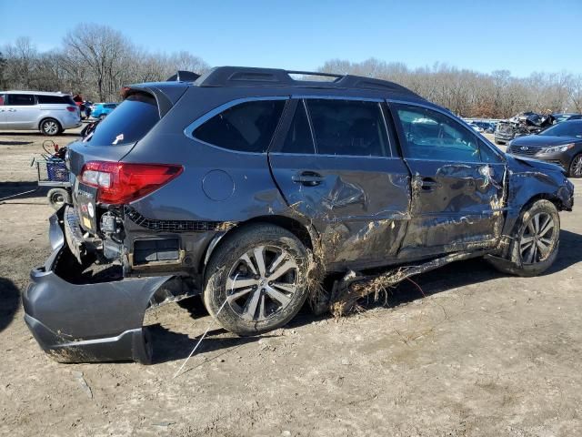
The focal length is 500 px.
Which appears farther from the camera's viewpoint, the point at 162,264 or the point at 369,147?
the point at 369,147

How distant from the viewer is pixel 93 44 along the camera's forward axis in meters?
70.1

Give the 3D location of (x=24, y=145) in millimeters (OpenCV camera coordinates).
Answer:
(-9639, -2644, 18047)

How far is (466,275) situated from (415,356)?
201 centimetres

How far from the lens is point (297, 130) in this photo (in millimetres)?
3744

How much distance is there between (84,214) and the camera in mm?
3449

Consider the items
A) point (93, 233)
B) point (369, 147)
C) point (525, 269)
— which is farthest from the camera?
point (525, 269)

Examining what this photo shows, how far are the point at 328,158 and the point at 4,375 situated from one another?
2.61m

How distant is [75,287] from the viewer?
10.2ft

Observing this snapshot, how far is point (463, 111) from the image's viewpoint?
67.4 meters

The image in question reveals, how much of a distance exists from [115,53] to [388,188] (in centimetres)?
7535

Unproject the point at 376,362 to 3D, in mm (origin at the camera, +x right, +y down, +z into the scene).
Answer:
(587, 984, 3412)

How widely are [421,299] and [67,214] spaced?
10.3ft

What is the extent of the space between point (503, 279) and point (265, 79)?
10.5ft

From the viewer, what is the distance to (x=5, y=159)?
1368cm

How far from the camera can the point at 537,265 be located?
5.18 metres

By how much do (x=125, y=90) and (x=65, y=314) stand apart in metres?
1.83

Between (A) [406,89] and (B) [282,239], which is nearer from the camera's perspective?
(B) [282,239]

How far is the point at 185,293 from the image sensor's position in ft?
11.3

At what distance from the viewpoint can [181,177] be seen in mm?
3225

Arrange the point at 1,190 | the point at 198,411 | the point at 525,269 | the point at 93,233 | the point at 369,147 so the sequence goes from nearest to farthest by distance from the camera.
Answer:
the point at 198,411 → the point at 93,233 → the point at 369,147 → the point at 525,269 → the point at 1,190

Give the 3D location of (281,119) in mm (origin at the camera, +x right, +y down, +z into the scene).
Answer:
(-71, -731, 3701)
